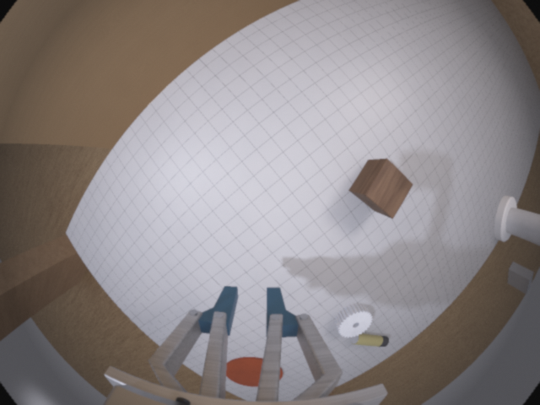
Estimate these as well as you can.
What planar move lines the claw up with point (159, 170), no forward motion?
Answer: 10.4 cm to the left and 8.7 cm up to line up with point (159, 170).
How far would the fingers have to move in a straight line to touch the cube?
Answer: Distance is 13.6 cm.
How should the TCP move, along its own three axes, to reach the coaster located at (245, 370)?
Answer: Should be 2.4 cm to the left, 21.2 cm down and 7.4 cm forward.
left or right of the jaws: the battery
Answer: I'm going with right.
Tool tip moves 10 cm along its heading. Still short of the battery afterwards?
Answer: Nope.
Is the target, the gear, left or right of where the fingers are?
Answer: right
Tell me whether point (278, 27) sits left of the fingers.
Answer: Nope.
